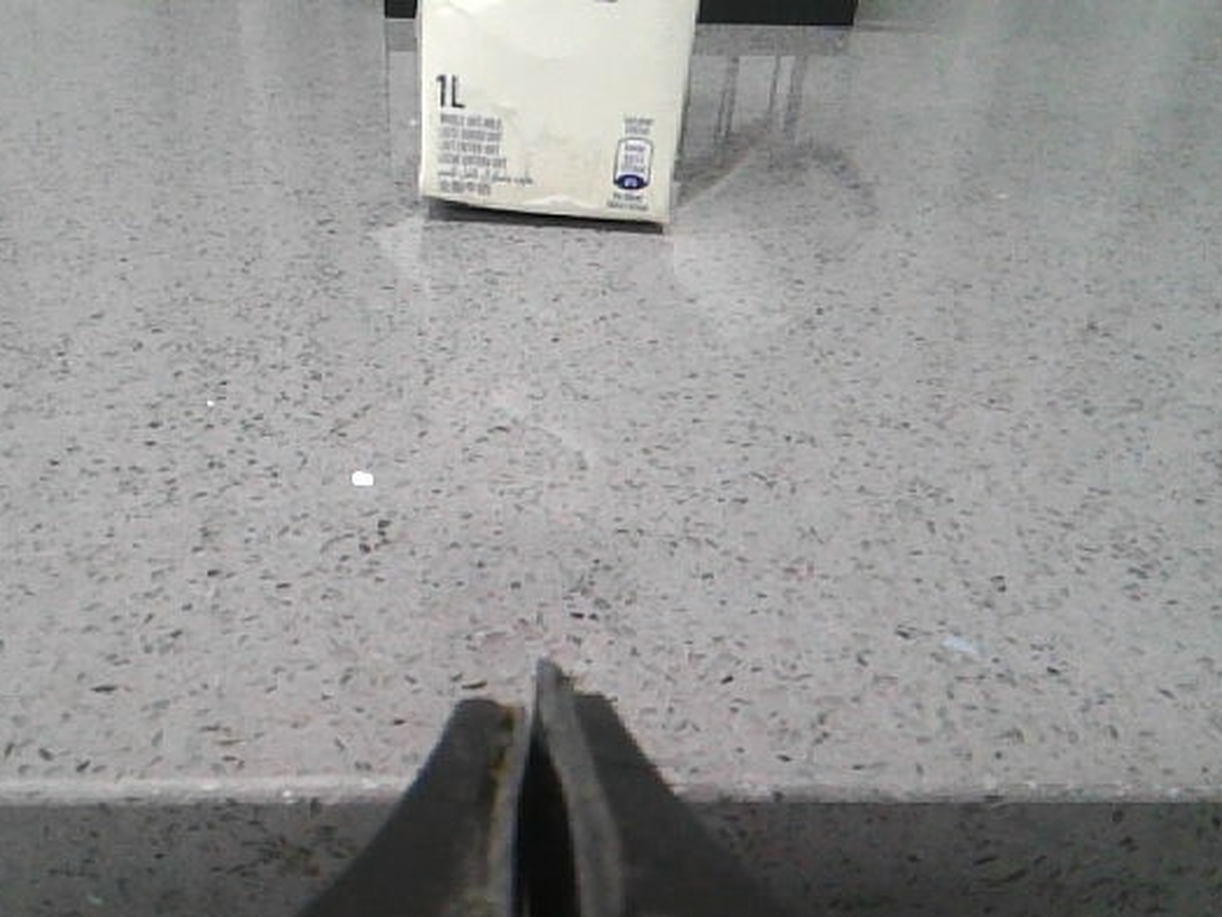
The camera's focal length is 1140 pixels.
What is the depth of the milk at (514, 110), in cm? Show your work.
True span: about 7.1 cm
Edge pixels: (423, 110), (679, 110)
Apparent span = 679 - 423 = 256 px
Depth = focal length * true span / apparent span = 1140 * 7.1 / 256 = 31.6 cm
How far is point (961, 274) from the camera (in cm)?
32.0
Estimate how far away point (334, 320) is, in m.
0.284
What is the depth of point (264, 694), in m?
0.179
